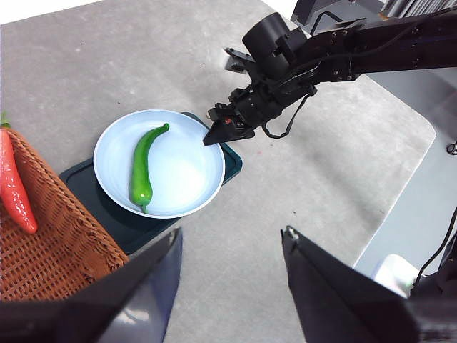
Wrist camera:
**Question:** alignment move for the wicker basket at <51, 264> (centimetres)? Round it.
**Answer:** 23 cm left / 18 cm down

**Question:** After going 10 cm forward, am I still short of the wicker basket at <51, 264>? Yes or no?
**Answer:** yes

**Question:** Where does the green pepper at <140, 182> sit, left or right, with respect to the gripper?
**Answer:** left

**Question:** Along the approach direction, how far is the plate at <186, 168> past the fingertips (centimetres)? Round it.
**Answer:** 40 cm

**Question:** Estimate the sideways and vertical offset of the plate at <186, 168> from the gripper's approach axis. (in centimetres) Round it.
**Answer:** 8 cm left / 12 cm down

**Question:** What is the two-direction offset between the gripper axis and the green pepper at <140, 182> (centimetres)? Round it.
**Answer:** 14 cm left / 11 cm down

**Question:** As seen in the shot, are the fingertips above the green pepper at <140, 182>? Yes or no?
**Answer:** no

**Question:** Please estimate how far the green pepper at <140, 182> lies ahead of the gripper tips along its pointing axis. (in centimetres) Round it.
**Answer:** 33 cm

